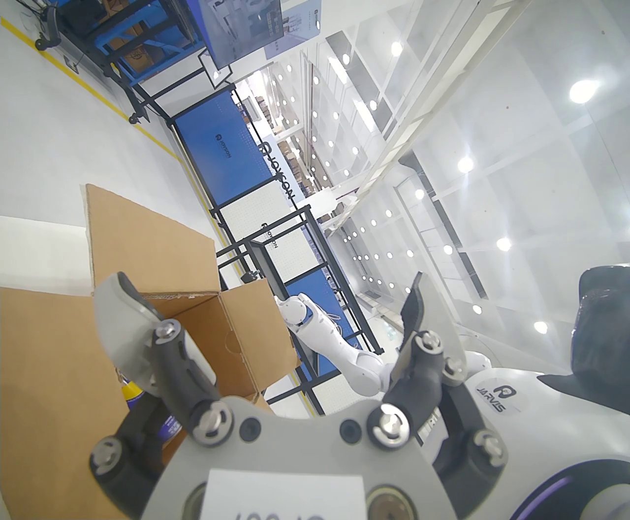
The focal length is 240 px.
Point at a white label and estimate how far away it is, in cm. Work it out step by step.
Location: (497, 392)
Endpoints: (482, 381), (521, 411)
Size in pixels = √((521 - 482)² + (411 - 381)²) = 49 px
Actual size ≈ 8.4 cm
Distance from the camera = focal length · actual size / size in pixels = 240 · 8.4 / 49 = 41.1 cm
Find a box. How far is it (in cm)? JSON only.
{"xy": [62, 400], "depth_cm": 14.3}
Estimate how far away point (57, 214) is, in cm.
110.5
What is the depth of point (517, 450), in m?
0.308
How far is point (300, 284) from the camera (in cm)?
332.1
